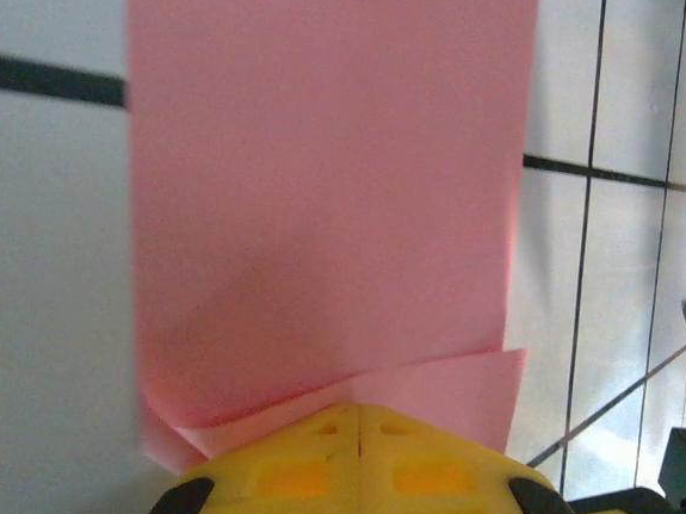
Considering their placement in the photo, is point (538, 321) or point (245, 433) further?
point (538, 321)

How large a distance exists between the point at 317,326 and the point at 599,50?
0.476 feet

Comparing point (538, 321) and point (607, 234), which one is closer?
point (538, 321)

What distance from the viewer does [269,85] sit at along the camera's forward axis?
0.076 m

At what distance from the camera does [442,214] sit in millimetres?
110

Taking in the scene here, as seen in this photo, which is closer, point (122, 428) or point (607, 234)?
point (122, 428)

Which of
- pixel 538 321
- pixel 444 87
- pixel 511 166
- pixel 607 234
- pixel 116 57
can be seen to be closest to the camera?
pixel 116 57

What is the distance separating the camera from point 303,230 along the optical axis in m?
0.084

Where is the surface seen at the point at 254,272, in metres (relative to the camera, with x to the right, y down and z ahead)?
(-0.015, 0.003, 0.078)

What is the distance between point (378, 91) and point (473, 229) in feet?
0.149

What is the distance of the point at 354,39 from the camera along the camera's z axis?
8.7 cm

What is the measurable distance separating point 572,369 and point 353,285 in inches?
4.79

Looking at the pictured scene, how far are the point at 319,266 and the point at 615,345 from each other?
174mm

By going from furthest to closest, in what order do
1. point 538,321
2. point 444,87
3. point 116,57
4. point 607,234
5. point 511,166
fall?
1. point 607,234
2. point 538,321
3. point 511,166
4. point 444,87
5. point 116,57

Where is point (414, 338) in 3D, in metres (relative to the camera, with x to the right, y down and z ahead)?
(0.016, 0.019, 0.108)

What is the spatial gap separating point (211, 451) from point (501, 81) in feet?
0.357

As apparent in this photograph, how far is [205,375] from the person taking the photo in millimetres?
74

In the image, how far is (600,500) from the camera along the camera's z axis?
136 mm

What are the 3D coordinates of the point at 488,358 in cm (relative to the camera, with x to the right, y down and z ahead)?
(4.1, 2.8, 13.1)

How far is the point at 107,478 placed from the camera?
0.215ft

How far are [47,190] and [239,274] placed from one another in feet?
0.095

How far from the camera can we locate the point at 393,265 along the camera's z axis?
100 mm

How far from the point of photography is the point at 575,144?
15.5cm
